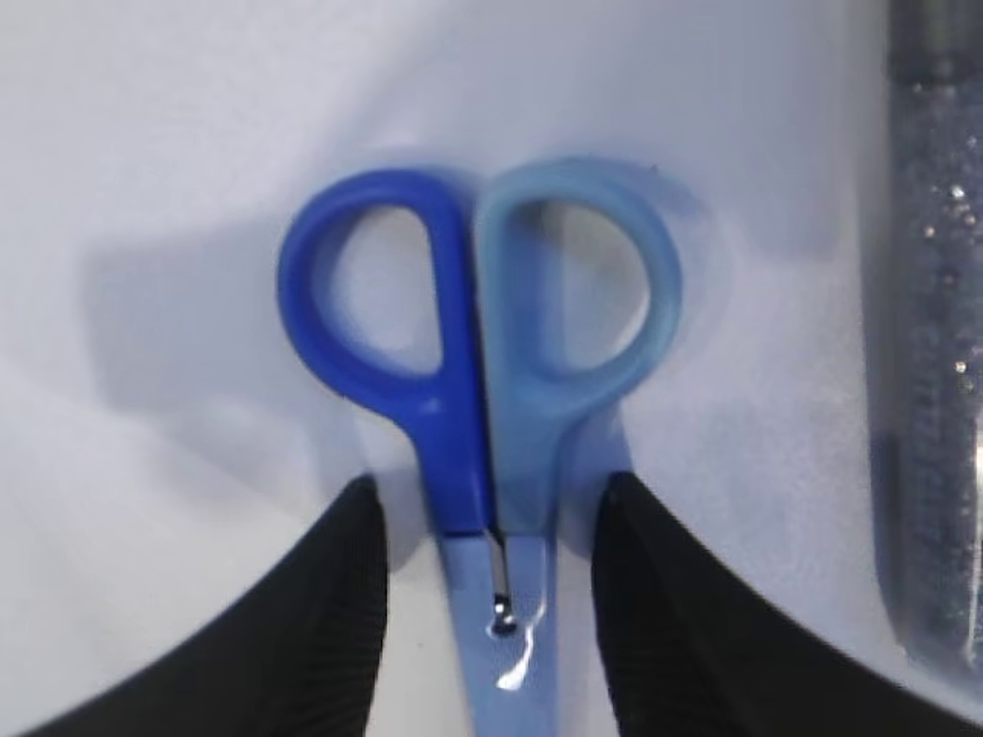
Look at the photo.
the silver glitter glue pen left or right of hand	right
measured fingertip distance to the blue scissors (cm)	2
Hand cam up/down from the tool axis for the silver glitter glue pen	up
viewer distance to the silver glitter glue pen (cm)	8
